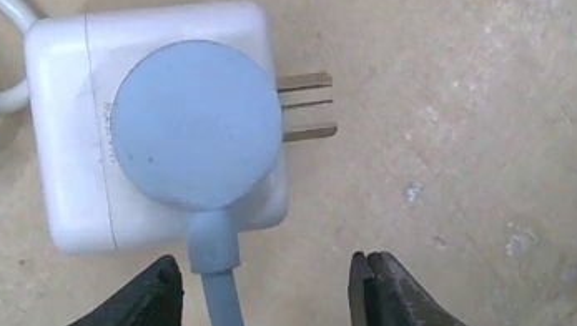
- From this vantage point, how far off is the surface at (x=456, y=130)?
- about 0.242 m
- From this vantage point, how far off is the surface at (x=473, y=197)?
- about 0.246 m
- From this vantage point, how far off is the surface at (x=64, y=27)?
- about 0.162 m
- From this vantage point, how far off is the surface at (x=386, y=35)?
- about 0.233 m
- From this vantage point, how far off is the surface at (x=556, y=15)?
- about 0.242 m
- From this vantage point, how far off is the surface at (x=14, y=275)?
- about 0.224 m
